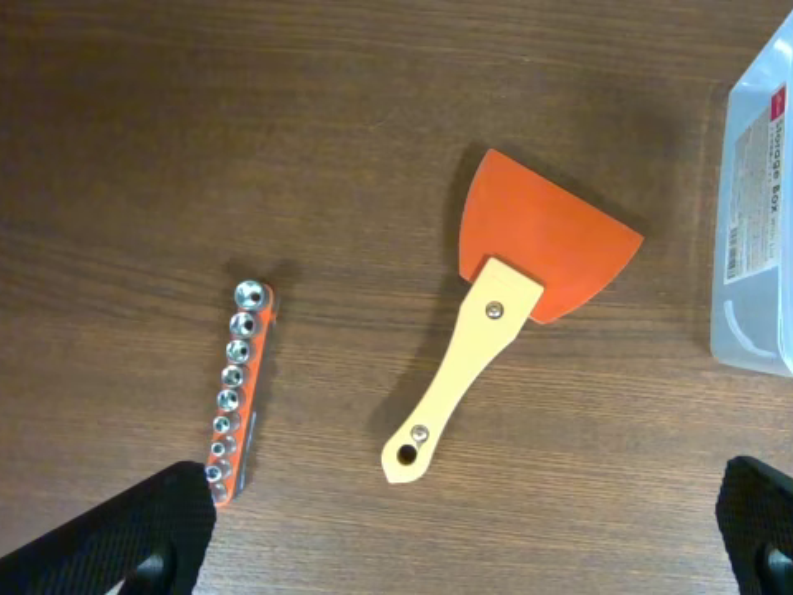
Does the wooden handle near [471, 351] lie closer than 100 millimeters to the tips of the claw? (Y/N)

N

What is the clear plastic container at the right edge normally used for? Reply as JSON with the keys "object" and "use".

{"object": "clear plastic container", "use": "storing and organizing items"}

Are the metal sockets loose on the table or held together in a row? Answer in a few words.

Held together in a row

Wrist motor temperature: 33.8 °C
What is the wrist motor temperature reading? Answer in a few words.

33.8 °C

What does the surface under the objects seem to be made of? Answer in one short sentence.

It seems to be made of dark brown wood or a wood-look material.

